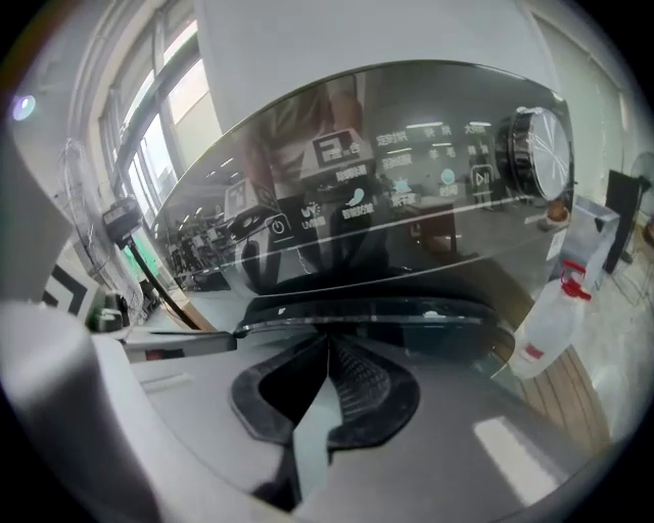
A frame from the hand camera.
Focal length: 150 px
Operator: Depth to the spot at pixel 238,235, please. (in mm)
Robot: 124 mm
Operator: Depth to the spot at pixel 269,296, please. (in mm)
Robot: 158 mm
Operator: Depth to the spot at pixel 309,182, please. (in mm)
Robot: 92 mm
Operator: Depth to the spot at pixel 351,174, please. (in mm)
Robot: 85 mm
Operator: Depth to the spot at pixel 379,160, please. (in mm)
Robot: 78 mm
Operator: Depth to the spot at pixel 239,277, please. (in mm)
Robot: 153 mm
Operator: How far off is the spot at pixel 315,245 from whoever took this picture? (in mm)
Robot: 114 mm
